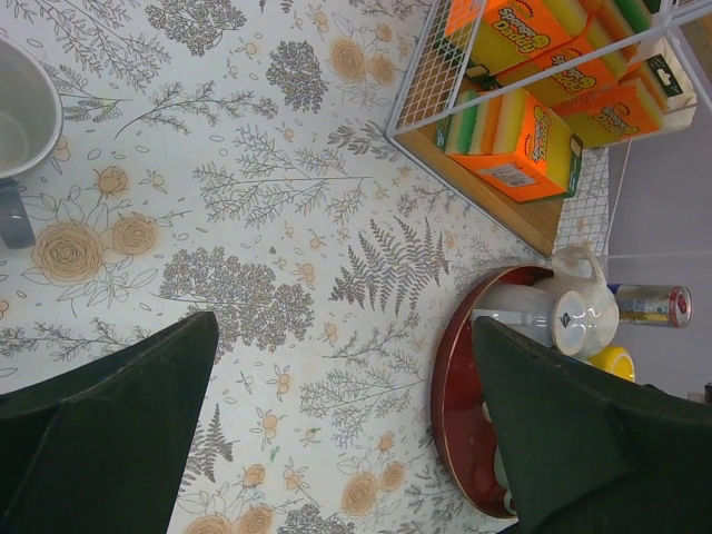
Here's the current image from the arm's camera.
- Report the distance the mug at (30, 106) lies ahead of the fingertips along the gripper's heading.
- Around 0.133 m forward.
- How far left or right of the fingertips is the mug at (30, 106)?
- Should be 0.169 m to the left.
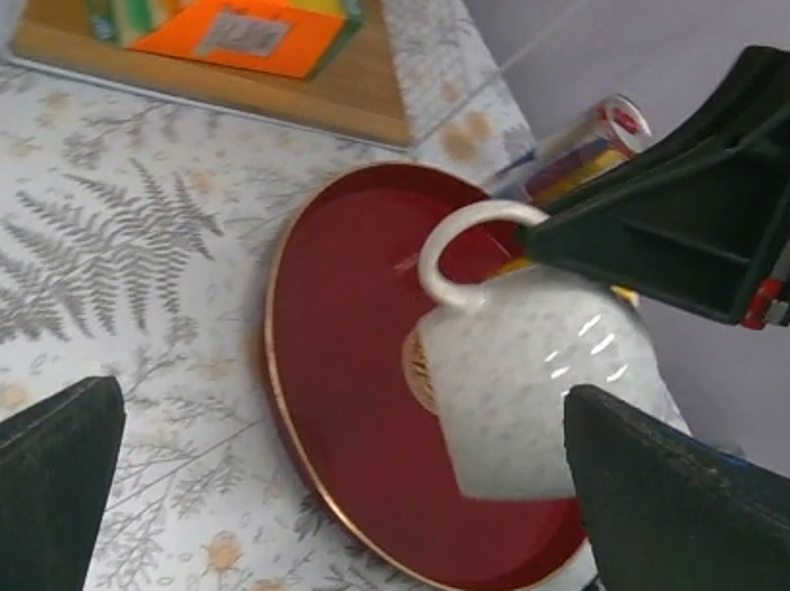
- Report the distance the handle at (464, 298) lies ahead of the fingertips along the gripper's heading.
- Around 0.113 m forward.
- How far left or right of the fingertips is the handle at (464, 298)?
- Should be 0.047 m to the right.
